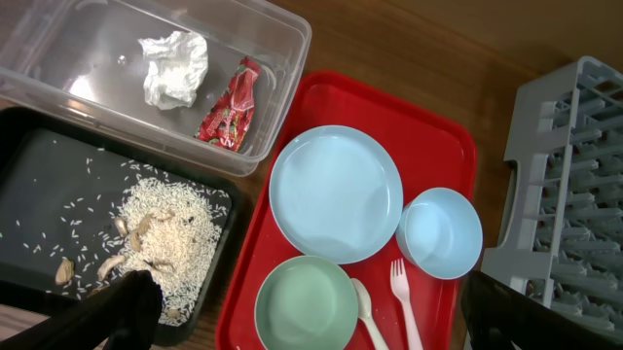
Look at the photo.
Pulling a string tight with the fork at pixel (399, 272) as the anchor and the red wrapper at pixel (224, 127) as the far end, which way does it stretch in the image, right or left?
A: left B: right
A

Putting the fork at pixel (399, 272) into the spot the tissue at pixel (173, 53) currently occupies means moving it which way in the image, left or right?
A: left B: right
A

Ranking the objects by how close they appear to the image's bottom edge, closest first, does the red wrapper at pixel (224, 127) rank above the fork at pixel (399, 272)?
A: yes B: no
B

